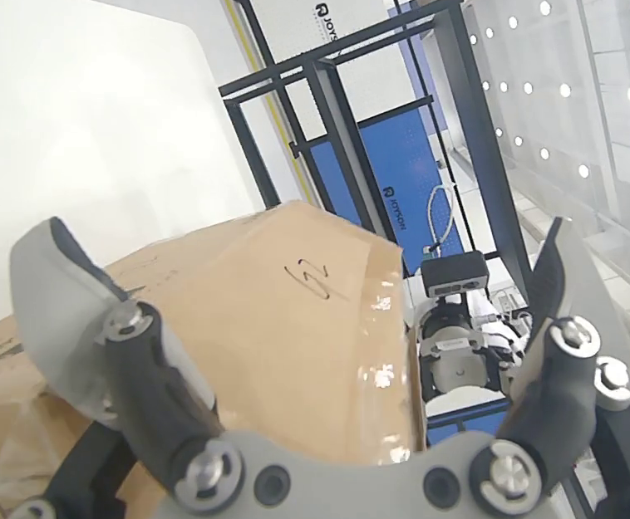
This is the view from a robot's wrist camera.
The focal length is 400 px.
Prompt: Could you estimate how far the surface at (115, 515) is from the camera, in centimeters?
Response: Estimated at 9.1 centimeters.

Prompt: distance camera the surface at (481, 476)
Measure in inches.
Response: Close to 2.3 inches.

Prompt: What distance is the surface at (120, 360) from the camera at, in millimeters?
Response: Looks like 83 millimeters.

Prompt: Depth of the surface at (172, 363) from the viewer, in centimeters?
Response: That's 8.5 centimeters.

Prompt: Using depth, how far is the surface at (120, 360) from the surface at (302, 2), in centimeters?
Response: About 313.1 centimeters, straight-line.

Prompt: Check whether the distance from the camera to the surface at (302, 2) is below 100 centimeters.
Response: Nope.

